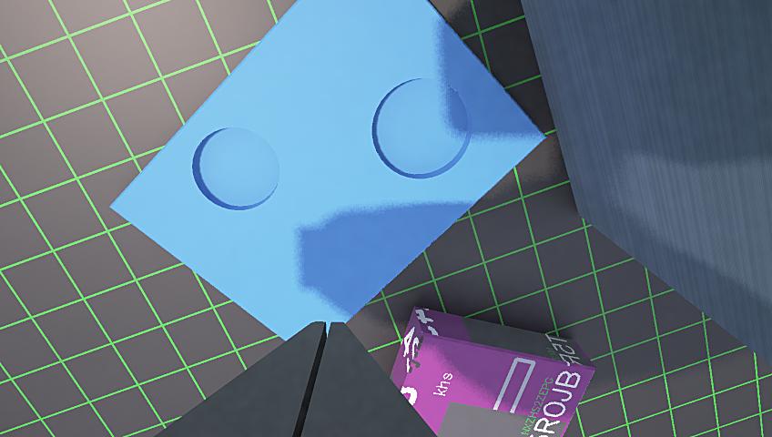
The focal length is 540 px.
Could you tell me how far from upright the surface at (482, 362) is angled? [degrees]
About 90°
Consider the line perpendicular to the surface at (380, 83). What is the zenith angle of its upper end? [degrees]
About 0°
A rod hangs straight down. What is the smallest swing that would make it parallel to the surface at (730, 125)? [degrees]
About 0°
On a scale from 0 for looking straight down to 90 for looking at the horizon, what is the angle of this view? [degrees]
About 21°
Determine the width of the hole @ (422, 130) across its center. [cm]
About 3cm
